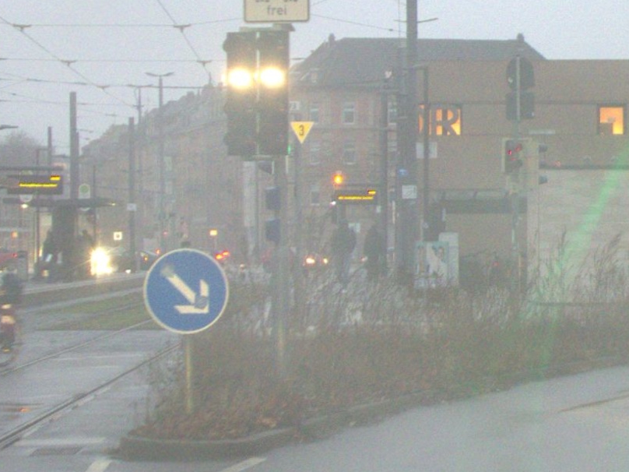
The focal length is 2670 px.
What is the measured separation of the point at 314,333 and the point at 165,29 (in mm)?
5105

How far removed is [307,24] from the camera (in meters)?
23.2

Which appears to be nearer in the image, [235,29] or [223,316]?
[223,316]

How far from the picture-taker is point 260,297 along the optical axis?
19.0 meters

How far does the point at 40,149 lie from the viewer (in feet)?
62.1

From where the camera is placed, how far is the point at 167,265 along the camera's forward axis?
19.0 m

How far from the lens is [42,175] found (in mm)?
18850

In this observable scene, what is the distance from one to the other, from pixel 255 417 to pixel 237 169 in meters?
4.81

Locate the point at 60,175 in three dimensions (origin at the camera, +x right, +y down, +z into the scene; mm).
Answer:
(-1780, -419, 18863)

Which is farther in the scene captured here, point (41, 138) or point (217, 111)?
point (217, 111)

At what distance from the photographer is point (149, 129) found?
18942mm

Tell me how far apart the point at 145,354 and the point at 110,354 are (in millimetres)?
252

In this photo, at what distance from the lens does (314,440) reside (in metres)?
18.9

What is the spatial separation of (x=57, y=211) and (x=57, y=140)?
1.64 feet

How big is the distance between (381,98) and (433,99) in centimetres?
38

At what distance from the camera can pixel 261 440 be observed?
18.9m

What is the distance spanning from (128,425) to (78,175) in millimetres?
1781

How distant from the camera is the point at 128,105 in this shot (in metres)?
18.9

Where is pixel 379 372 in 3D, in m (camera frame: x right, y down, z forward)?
(0.46, 0.96, 18.85)

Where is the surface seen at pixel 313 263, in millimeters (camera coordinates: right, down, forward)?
(-10, 192, 18927)
